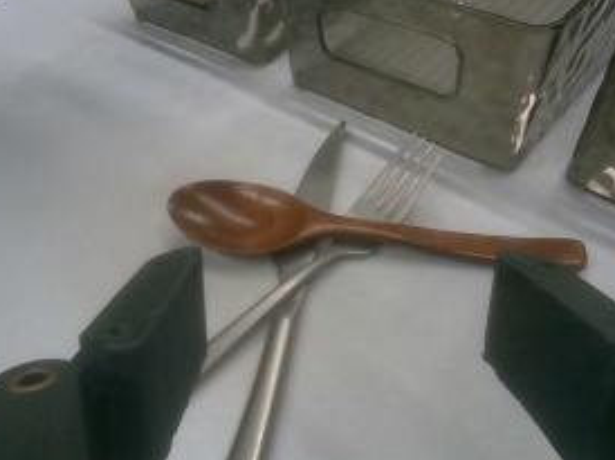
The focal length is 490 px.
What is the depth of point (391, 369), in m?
0.187
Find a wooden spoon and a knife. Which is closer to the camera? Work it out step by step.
Wooden spoon: pixel (241, 218), depth ≈ 22.0 cm
Knife: pixel (317, 176), depth ≈ 25.5 cm
Comparison: 22.0 < 25.5
Closer: wooden spoon
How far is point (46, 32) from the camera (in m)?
0.396
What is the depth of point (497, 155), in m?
0.237
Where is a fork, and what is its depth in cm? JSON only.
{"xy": [387, 200], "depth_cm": 24.0}
